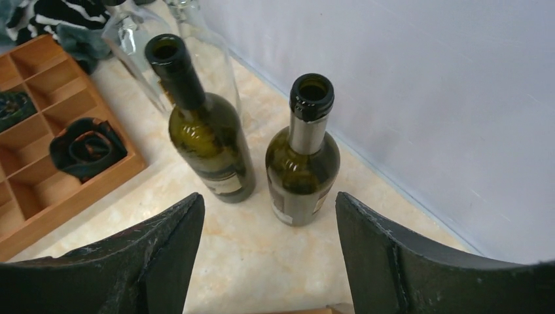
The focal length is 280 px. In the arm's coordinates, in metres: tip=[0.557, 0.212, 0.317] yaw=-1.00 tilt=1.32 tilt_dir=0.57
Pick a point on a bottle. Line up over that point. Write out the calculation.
Bottle: pixel (303, 150)
Going straight down, the gripper lands at: (272, 260)
Error right in the picture ≈ 0.025 m
Error up in the picture ≈ 0.060 m
Picture right, in the arm's axes = (cos(yaw), sin(yaw)) = (cos(-1.00), sin(-1.00)) = (0.540, -0.841)
Picture up, in the arm's axes = (-sin(yaw), cos(yaw)) = (0.841, 0.540)
Move = error right · picture right + error up · picture up = 0.025 · (0.540, -0.841) + 0.060 · (0.841, 0.540) = (0.064, 0.011) m
Target = tip + move = (0.557, 0.212) + (0.064, 0.011) = (0.621, 0.223) m
Distance to move = √(0.064² + 0.011²) = 0.065 m
Lined up before moving (within 0.02 m)? 0.065 ≥ 0.02, so no
